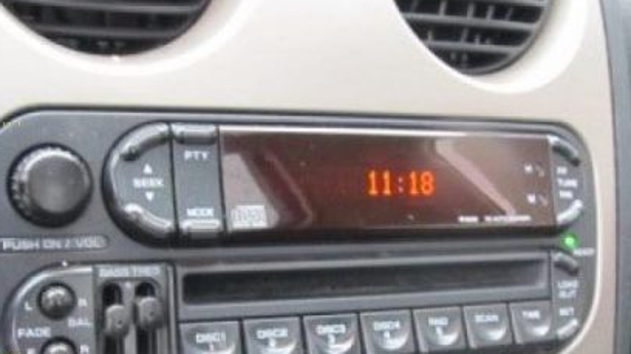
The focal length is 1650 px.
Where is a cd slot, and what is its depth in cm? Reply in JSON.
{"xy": [367, 282], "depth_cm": 55.9}
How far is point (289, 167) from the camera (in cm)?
53.7
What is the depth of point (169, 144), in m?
0.518
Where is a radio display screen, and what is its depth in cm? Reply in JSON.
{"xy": [384, 181], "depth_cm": 55.6}
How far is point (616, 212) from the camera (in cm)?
61.2
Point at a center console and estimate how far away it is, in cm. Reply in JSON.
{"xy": [260, 258], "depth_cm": 53.7}
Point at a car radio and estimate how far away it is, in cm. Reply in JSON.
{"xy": [272, 245], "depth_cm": 53.8}
